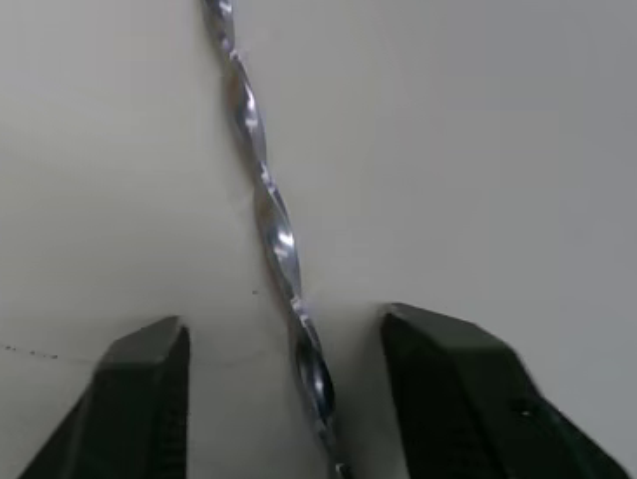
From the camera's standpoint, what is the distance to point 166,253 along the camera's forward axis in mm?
97

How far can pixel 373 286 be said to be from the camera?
0.324 ft

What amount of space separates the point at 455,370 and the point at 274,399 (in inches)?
1.17

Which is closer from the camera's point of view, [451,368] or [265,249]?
[451,368]

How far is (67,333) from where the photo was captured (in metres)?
0.095

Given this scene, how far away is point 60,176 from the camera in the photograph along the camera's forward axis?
9.7 cm

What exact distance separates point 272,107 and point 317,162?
0.034 feet

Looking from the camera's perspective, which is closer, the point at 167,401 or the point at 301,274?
the point at 167,401

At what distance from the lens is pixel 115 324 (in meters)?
0.096

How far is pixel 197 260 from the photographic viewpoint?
98mm

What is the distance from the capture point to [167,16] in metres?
0.101

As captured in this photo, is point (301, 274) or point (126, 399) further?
point (301, 274)

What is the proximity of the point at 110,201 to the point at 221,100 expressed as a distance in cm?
2.2

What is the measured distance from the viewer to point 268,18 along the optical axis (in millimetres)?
103

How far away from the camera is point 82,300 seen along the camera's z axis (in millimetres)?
96

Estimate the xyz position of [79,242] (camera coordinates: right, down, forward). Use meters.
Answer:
(-0.035, 0.000, 0.097)

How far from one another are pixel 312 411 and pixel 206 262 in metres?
0.026

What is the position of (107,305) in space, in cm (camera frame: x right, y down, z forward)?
(-3.0, 1.0, 9.6)

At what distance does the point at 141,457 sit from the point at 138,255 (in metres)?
0.040

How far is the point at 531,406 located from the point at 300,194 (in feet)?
0.145

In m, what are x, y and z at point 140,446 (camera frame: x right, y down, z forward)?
(-0.017, 0.020, 0.063)
